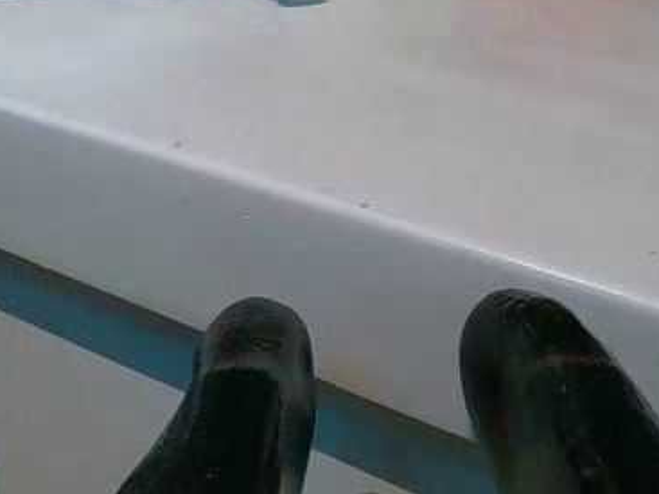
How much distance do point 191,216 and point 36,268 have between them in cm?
8.8

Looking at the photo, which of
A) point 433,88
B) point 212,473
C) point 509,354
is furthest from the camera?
point 433,88

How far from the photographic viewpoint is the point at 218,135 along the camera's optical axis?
143mm

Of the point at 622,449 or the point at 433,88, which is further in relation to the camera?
the point at 433,88

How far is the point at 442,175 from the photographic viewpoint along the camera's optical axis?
133 millimetres

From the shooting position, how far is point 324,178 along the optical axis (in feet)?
0.42

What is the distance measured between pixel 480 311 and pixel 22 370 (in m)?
0.18

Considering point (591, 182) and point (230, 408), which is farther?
point (591, 182)

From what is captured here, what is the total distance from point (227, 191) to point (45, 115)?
0.151ft

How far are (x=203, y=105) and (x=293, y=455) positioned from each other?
0.323 feet

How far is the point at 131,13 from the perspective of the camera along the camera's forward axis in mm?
228

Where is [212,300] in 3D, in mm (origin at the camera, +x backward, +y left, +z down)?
(-143, 23, 11)

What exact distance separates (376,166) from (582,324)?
0.164 feet

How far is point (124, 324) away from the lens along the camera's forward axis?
0.19 metres

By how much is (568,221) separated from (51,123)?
102 millimetres

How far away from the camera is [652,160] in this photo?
0.14 metres

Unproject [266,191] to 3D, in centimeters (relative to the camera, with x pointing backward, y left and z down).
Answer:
(-12.8, 1.1, -0.9)

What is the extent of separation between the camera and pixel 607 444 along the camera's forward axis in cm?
7.0

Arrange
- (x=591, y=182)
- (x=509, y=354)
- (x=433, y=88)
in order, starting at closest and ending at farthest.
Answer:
1. (x=509, y=354)
2. (x=591, y=182)
3. (x=433, y=88)

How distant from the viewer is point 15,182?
159 mm

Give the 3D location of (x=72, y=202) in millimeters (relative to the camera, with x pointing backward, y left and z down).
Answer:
(-152, 54, -9)

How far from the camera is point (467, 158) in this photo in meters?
0.14

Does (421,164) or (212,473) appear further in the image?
(421,164)
